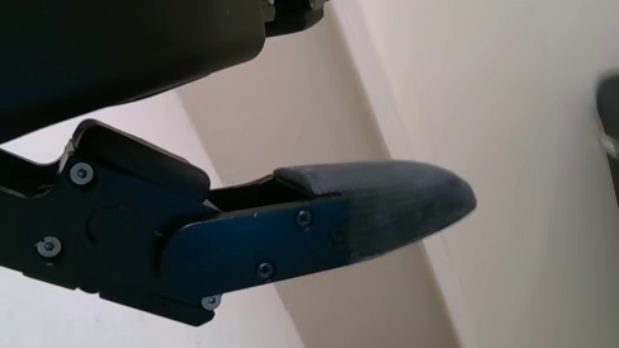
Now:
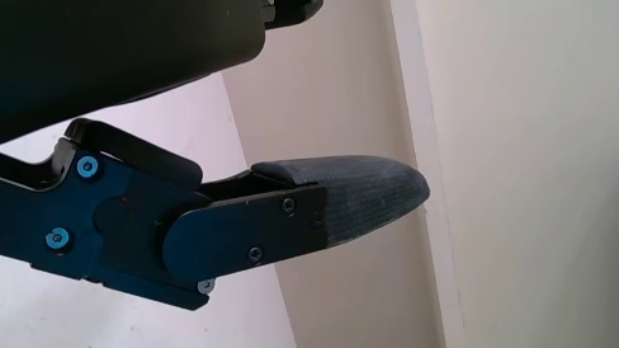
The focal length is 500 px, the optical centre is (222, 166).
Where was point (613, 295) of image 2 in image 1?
out of view
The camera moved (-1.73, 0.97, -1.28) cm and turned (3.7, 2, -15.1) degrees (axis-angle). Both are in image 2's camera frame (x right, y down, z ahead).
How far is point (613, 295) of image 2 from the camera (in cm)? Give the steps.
Same point in image 1: out of view, so can't triangulate
Depth ≈ 56.5 cm
